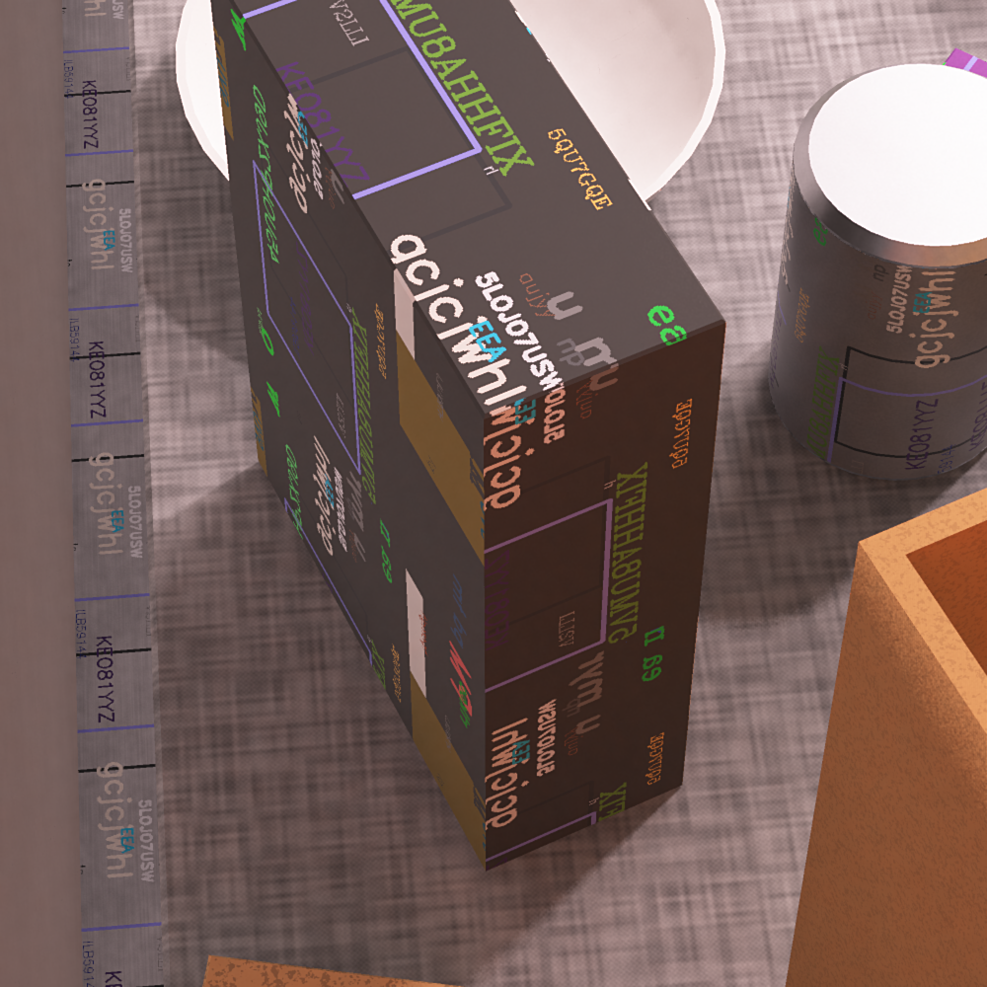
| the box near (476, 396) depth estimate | 0.728 m |
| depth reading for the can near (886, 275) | 0.895 m |
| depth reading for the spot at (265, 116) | 0.808 m |
